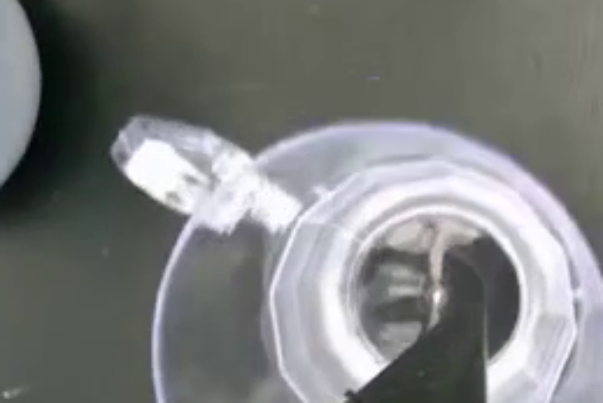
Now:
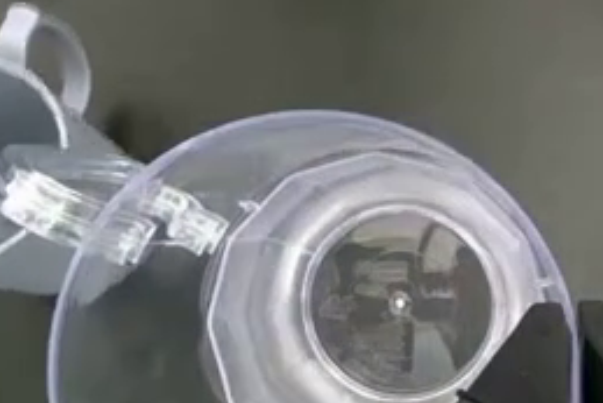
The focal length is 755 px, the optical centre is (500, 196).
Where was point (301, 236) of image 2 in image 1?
moved
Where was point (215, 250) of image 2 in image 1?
moved
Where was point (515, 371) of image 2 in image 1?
on the gripper
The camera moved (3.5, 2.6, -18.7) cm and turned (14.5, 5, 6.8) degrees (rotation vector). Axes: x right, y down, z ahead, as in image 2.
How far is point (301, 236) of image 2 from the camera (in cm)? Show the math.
Same point in image 1: it moved, so can't triangulate
Depth ≈ 14.0 cm
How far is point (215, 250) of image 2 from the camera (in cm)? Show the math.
Same point in image 1: it moved, so can't triangulate
Depth ≈ 13.6 cm
